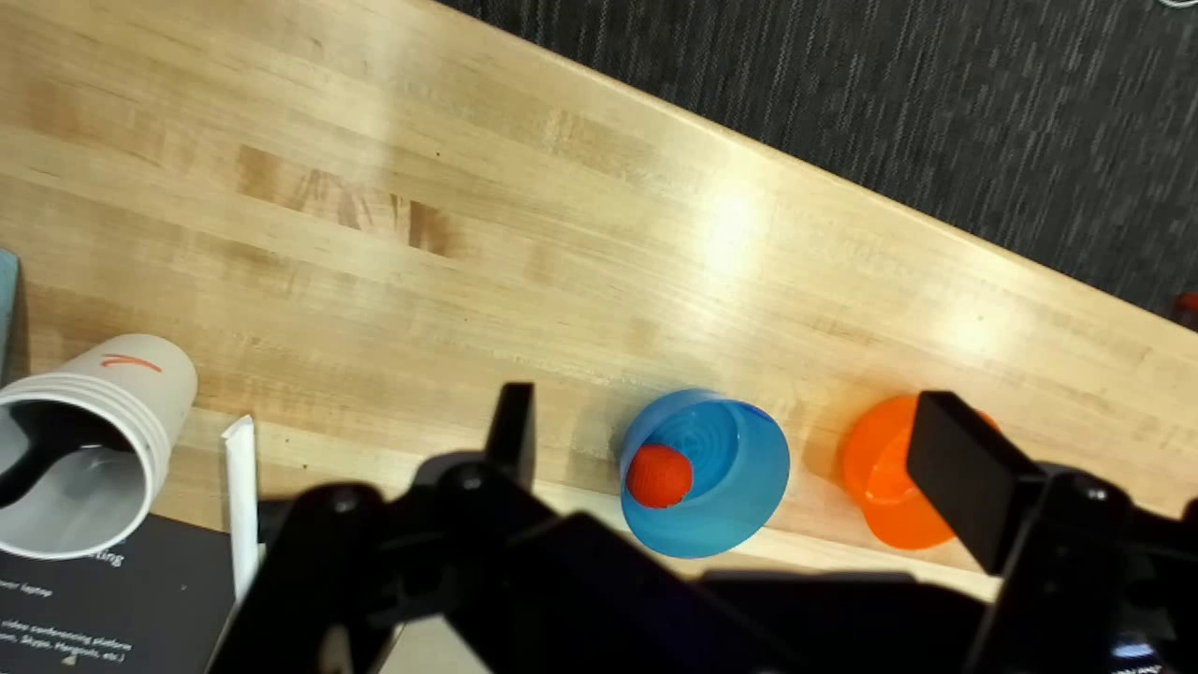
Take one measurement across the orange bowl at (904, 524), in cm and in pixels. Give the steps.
Real span: about 11.3 cm
Edges: (868, 408), (908, 550)
Span in the image = sqrt((908 - 868)^2 + (550 - 408)^2) = 148 px
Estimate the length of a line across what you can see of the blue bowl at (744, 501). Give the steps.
Real span: about 11.8 cm
Edges: (620, 474), (789, 474)
Span in the image = 789 - 620 = 169 px
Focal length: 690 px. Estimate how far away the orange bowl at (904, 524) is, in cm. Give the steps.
Distance from the camera = focal length * real span / span in the image = 690 * 11.3 / 148 = 52.7 cm
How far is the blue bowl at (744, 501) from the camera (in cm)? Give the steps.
Distance from the camera = focal length * real span / span in the image = 690 * 11.8 / 169 = 48.2 cm
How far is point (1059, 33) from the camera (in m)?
1.653
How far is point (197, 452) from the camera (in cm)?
41.6
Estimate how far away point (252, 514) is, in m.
0.427
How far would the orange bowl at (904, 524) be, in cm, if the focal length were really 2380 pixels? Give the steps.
Distance from the camera = focal length * real span / span in the image = 2380 * 11.3 / 148 = 181.7 cm
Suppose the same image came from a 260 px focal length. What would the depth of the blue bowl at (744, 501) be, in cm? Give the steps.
Distance from the camera = focal length * real span / span in the image = 260 * 11.8 / 169 = 18.2 cm
